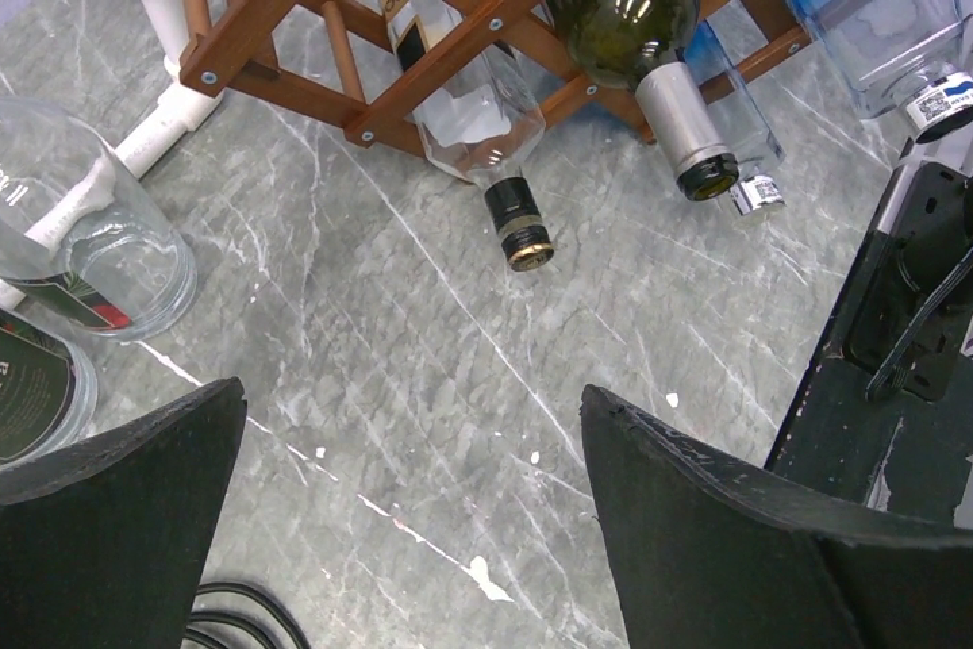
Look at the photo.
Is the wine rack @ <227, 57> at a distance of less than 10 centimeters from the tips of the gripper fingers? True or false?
false
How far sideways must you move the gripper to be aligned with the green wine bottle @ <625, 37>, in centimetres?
10.5 right
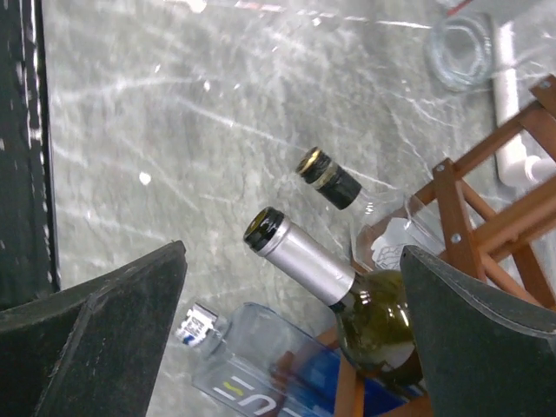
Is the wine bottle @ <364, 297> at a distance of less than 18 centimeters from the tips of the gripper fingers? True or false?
true
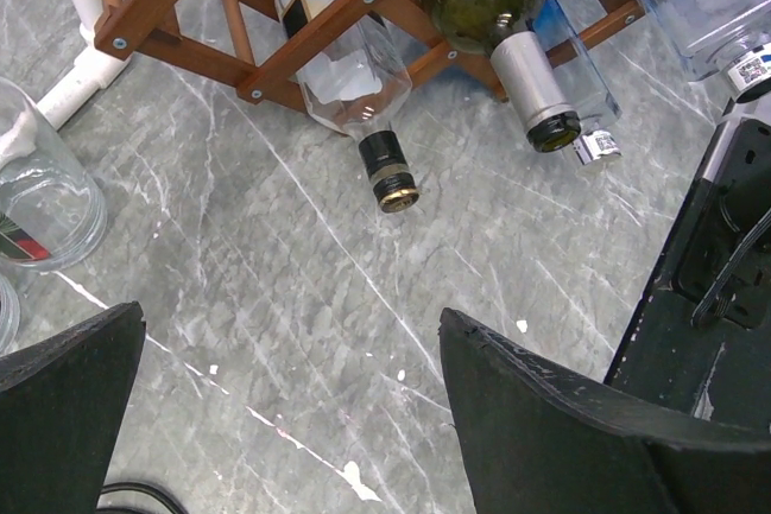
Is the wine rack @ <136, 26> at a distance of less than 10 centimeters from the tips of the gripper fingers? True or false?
false
